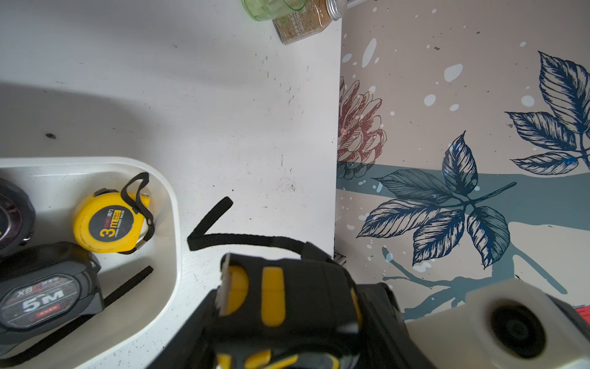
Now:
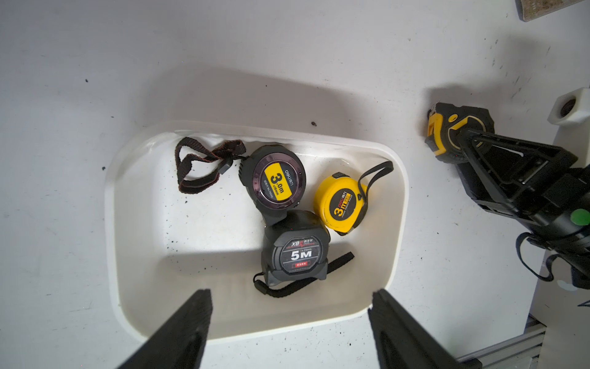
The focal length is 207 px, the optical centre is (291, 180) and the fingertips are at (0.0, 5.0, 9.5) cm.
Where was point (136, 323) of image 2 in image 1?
out of view
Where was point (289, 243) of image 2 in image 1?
[12, 295]
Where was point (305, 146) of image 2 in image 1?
[39, 167]
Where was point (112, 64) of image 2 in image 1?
out of view
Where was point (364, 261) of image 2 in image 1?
[160, 273]
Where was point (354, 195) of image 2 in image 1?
[128, 209]
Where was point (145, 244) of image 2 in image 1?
out of view
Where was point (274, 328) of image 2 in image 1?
out of view
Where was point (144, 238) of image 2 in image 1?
out of view
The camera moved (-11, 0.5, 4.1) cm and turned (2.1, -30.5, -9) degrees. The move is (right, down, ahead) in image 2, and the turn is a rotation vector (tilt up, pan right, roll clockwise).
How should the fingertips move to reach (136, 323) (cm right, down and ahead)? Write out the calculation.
Same point in image 1: out of view, so can't triangulate
Estimated depth: about 15.0 cm
Right of the camera: about -11.2 cm
Down from the camera: about 9.7 cm
From the fingertips = (right, down, depth) - fingertips = (-11.2, 9.7, 15.0) - (0.0, 5.0, 9.5) = (-11.2, 4.7, 5.5) cm
Between the fingers? no
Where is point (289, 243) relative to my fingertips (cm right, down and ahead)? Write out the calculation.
Same point in image 1: (12, 295)
Lens distortion: small
Corrected for the turn = (12, 295) rotated by (-2.1, 30.5, 9) degrees = (193, 238)
Parallax in x = 193 - 289 = -96 px
Pixels from centre = 193 - 291 = -98 px
Depth = (focal length * move right - pixels from centre * move ahead) / parallax = (207 * (-11) - (-98) * 4.1) / (-96) = (-2277 - (-401.8)) / (-96) = -1875.2 / (-96) = 19.5 cm
Right of the camera: about -0.2 cm
Down from the camera: about 5.6 cm
From the fingertips = (right, down, depth) - fingertips = (-0.2, 5.6, 19.5) - (0.0, 5.0, 9.5) = (-0.2, 0.6, 10.0) cm
Between the fingers? no
